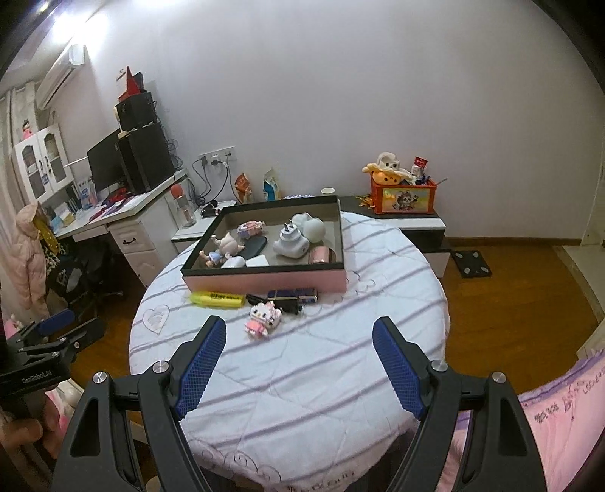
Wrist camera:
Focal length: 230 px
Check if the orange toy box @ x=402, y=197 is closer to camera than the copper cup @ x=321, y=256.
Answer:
No
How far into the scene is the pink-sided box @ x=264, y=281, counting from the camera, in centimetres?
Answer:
Looks like 36.5 cm.
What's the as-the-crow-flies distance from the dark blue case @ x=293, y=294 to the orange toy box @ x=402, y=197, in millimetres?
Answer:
About 946 mm apart.
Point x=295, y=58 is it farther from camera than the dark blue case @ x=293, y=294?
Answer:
Yes
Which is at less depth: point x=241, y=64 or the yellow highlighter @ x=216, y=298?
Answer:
The yellow highlighter @ x=216, y=298 is nearer.
